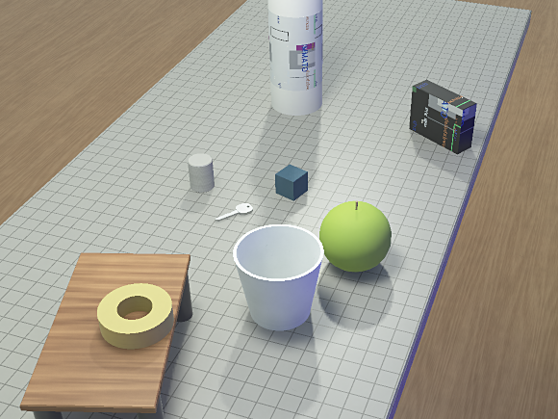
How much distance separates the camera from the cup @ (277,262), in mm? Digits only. 871
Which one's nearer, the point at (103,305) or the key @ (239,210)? point at (103,305)
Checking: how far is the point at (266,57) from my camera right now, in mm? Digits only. 1360
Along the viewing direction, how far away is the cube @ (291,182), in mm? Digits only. 1009
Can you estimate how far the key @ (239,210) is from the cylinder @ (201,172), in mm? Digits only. 70
